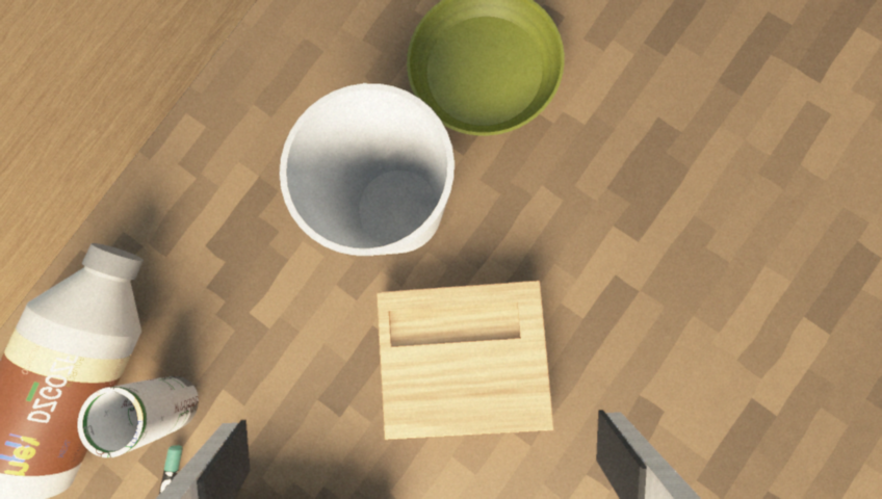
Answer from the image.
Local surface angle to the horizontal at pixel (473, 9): 48 degrees
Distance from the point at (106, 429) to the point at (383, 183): 0.224 metres
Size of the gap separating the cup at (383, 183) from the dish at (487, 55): 0.029 metres
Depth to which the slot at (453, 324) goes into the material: 0.005 metres
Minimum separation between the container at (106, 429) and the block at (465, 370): 0.129 metres
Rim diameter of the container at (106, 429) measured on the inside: 0.033 metres
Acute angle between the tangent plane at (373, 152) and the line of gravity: 7 degrees
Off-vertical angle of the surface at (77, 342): 52 degrees
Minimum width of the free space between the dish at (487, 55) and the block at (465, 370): 0.096 metres
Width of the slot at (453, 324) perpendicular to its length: 0.022 metres
